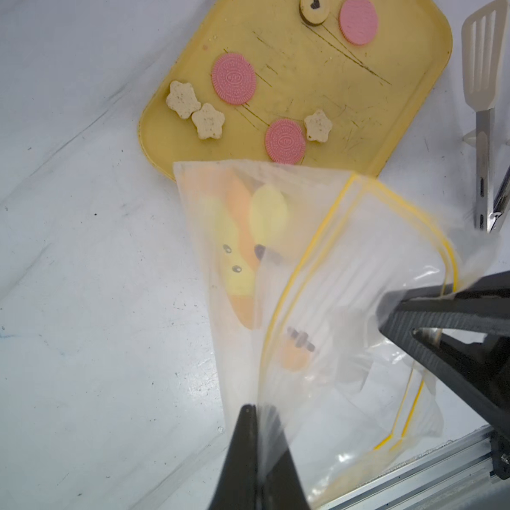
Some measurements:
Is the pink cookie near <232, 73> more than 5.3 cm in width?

No.

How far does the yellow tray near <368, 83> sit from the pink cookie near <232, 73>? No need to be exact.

15 cm.

